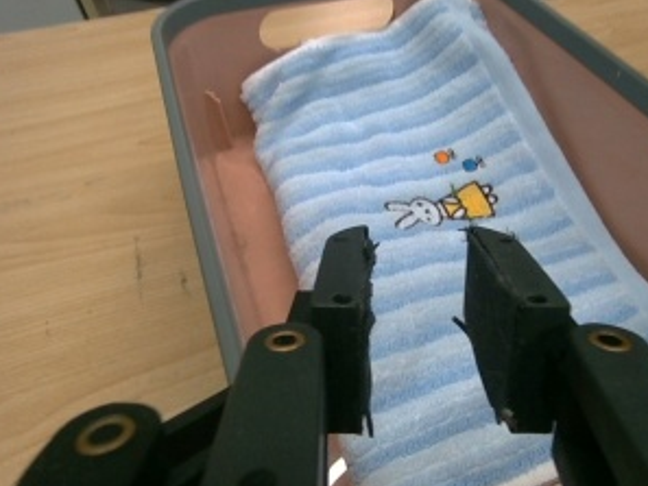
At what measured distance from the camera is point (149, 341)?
0.226m

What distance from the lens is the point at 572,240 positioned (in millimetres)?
216

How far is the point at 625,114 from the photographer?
200 millimetres

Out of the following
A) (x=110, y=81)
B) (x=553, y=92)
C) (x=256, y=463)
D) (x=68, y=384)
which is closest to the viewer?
(x=256, y=463)

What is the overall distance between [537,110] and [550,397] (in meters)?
0.209

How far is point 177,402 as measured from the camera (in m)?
0.207

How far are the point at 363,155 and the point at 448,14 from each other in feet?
0.325

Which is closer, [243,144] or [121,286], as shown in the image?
[121,286]

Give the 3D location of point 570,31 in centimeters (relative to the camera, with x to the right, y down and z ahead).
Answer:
(12.1, -10.4, 21.9)

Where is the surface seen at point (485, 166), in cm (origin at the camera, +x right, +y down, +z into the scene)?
(8.7, -4.1, 24.7)

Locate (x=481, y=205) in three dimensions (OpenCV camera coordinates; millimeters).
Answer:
(81, -19, 238)

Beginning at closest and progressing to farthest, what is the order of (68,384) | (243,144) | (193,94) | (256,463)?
(256,463) < (68,384) < (193,94) < (243,144)

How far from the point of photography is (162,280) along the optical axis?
0.247 meters

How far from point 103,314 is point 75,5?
126.1cm

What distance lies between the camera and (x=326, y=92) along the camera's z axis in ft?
0.913

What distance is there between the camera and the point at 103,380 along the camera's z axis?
216mm

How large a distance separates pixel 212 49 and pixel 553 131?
19.1cm

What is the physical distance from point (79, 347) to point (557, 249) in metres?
0.227

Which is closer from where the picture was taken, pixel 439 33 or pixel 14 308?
pixel 14 308

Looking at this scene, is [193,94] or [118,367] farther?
[193,94]

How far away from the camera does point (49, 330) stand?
23.4 centimetres

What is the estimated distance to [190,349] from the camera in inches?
8.75

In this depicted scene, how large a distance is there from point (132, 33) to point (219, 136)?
0.182 m
